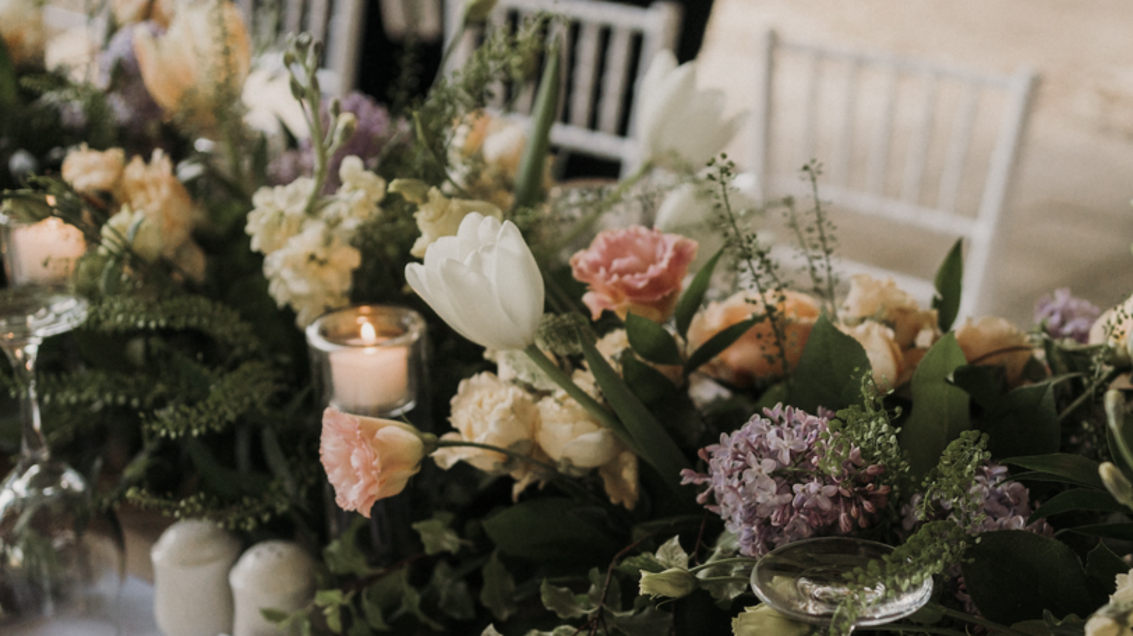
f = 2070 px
If I'm looking through this camera, how far away is the pink carnation seen at 634,271? Report lengths in mm. Format: JSON -> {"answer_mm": 1043}
Find out if the white pepper shaker seen at 194,582 is farther than 600 millimetres from the camera
Format: JSON -> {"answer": true}
Tell me how far into the scene pixel 14,522 sits, measured from the camera. Report lengths in mm. Format: JSON -> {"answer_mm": 1151}
If I drew a straight line from the pink carnation seen at 634,271 to the glass votive holder seen at 369,360, how long would it be? Report lengths in mm. Format: JSON -> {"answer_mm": 148}
Could you figure out which of the glass votive holder seen at 369,360 and pixel 472,260 is farther away? Format: JSON -> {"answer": "glass votive holder seen at 369,360"}
